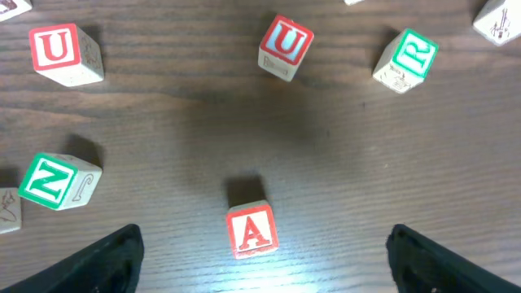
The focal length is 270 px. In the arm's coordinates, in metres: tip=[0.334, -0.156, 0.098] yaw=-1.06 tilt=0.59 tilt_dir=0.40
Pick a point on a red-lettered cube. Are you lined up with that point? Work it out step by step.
Red-lettered cube: pixel (252, 228)
Where the gripper would land: (251, 214)
Gap right in the image ≈ 0.001 m
Gap up in the image ≈ -0.009 m
Image right, in the arm's axes = (cos(yaw), sin(yaw)) = (cos(-1.06), sin(-1.06)) = (0.489, -0.872)
Image up, in the arm's axes = (-sin(yaw), cos(yaw)) = (0.872, 0.489)
Move = gap right * image right + gap up * image up = 0.001 * (0.489, -0.872) + (-0.009) * (0.872, 0.489) = (-0.007, -0.005) m
New position = tip + move = (0.334, -0.156) + (-0.007, -0.005) = (0.327, -0.161) m
Length of the move = sqrt((-0.007)^2 + (-0.005)^2) = 0.009 m
Lined up (within 0.02 m)? 0.009 < 0.02, so yes
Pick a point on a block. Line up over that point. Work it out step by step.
Block: pixel (66, 52)
Where the gripper would land: (251, 214)
Gap right in the image ≈ -0.126 m
Gap up in the image ≈ 0.104 m
Image right, in the arm's axes = (cos(yaw), sin(yaw)) = (cos(-1.06), sin(-1.06)) = (0.489, -0.872)
Image up, in the arm's axes = (-sin(yaw), cos(yaw)) = (0.872, 0.489)
Move = gap right * image right + gap up * image up = -0.126 * (0.489, -0.872) + 0.104 * (0.872, 0.489) = (0.029, 0.161) m
New position = tip + move = (0.334, -0.156) + (0.029, 0.161) = (0.363, 0.005) m
Length of the move = sqrt(0.029^2 + 0.161^2) = 0.164 m
Lined up before moving (within 0.02 m)? 0.164 >= 0.02, so no
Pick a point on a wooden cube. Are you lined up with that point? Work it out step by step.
Wooden cube: pixel (496, 21)
Where the gripper would land: (251, 214)
Gap right in the image ≈ 0.194 m
Gap up in the image ≈ 0.150 m
Image right, in the arm's axes = (cos(yaw), sin(yaw)) = (cos(-1.06), sin(-1.06)) = (0.489, -0.872)
Image up, in the arm's axes = (-sin(yaw), cos(yaw)) = (0.872, 0.489)
Move = gap right * image right + gap up * image up = 0.194 * (0.489, -0.872) + 0.150 * (0.872, 0.489) = (0.226, -0.096) m
New position = tip + move = (0.334, -0.156) + (0.226, -0.096) = (0.560, -0.252) m
Length of the move = sqrt(0.226^2 + (-0.096)^2) = 0.246 m
Lined up (within 0.02 m)? 0.246 >= 0.02, so no
